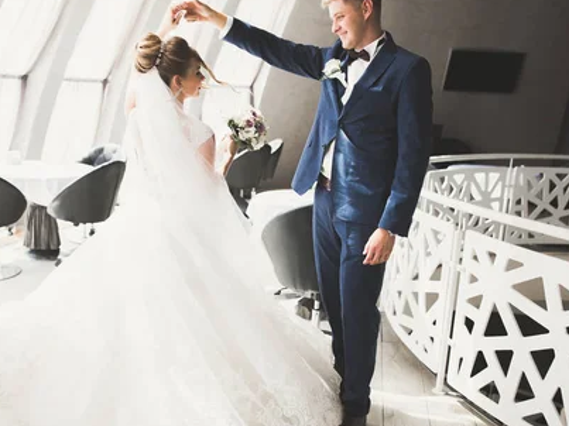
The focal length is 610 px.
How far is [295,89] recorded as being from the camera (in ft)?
35.2

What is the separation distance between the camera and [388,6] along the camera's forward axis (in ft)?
32.8

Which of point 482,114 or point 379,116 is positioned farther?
point 482,114

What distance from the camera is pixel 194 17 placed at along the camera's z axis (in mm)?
2807

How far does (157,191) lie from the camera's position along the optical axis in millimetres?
2649

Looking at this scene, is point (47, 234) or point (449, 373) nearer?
point (449, 373)

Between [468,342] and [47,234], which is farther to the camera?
[47,234]

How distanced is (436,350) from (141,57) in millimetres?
2189

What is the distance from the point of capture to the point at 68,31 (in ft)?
20.6

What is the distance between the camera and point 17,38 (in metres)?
5.95

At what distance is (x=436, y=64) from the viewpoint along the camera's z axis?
10.5 meters

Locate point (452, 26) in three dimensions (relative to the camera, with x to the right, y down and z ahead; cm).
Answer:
(271, -303, 1025)

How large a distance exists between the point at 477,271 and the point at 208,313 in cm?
143

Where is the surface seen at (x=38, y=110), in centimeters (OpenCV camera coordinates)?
(-260, -108, 629)

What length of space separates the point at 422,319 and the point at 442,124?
763cm

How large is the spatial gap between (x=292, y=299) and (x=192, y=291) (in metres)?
2.11

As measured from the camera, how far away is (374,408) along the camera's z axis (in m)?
3.16

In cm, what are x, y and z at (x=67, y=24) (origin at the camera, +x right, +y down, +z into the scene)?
(-227, -197, 625)

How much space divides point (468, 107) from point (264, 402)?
902 cm

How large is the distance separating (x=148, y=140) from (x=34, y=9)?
424cm

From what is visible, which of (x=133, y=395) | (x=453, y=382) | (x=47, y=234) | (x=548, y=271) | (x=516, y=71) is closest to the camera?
(x=133, y=395)

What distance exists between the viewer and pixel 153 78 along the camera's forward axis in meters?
2.61

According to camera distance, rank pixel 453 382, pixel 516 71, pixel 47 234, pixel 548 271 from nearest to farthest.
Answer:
pixel 548 271 < pixel 453 382 < pixel 47 234 < pixel 516 71
